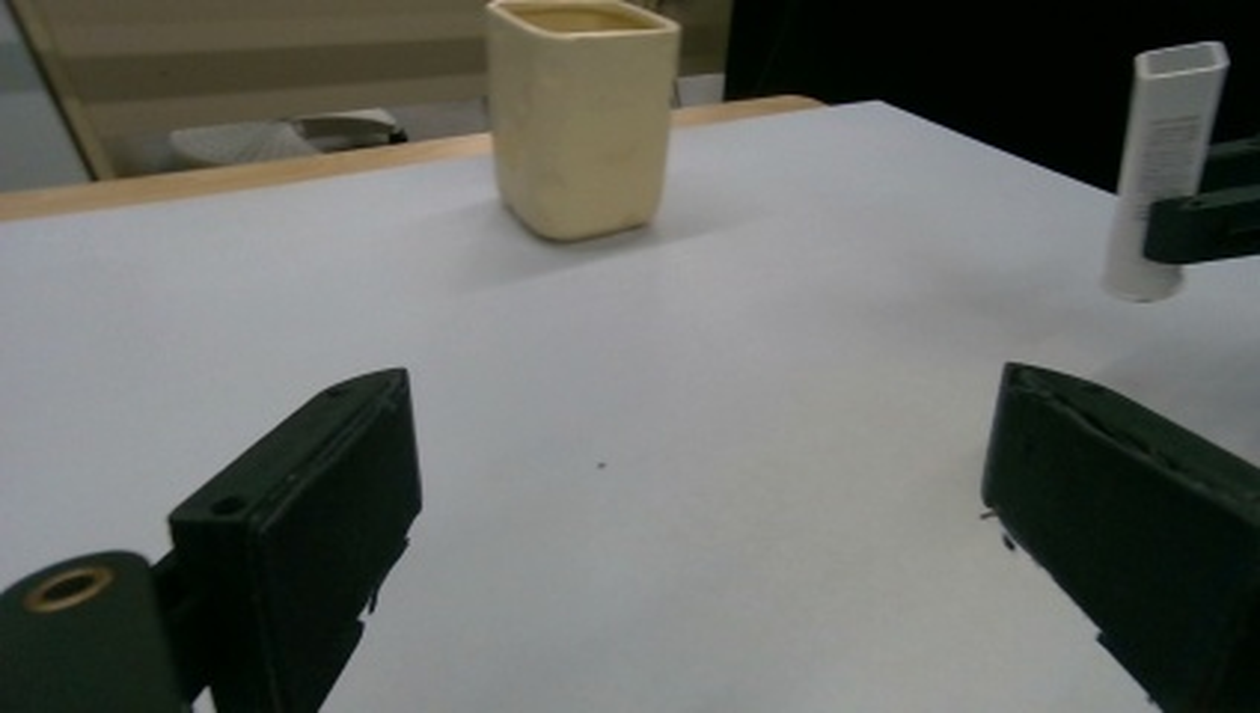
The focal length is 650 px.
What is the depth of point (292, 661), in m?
0.063
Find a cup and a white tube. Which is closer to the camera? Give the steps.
Cup: pixel (583, 51), depth ~ 29.5 cm
White tube: pixel (1178, 72), depth ~ 20.2 cm
Comparison: 20.2 < 29.5
Closer to the camera: white tube
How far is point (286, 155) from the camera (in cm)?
164.0
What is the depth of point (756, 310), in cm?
32.3
